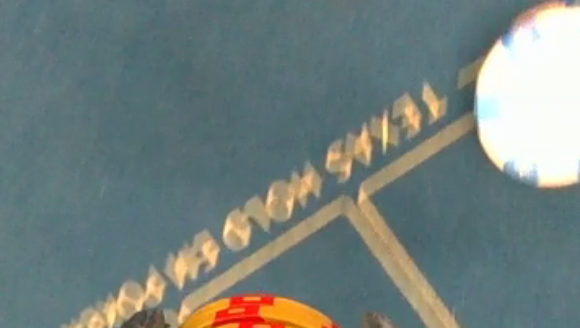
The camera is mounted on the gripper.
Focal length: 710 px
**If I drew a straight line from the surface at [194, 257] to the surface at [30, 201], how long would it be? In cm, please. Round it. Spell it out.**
five centimetres

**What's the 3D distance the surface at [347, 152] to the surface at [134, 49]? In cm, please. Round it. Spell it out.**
six centimetres

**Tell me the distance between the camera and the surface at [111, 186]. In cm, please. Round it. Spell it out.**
twenty centimetres

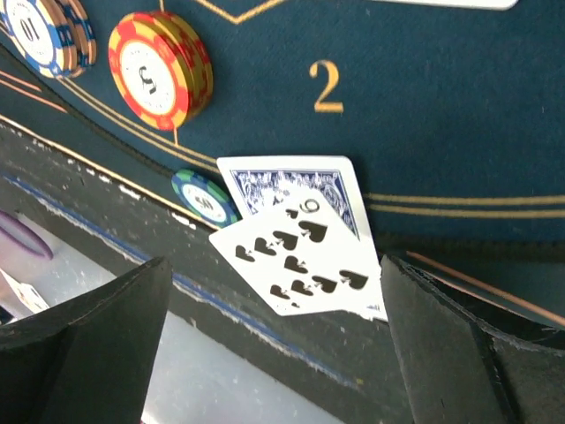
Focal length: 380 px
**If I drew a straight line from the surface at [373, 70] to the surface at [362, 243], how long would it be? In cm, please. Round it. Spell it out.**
seven centimetres

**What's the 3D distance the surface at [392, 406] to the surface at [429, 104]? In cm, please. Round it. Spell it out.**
seventeen centimetres

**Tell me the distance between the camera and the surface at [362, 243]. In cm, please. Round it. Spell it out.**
fifteen centimetres

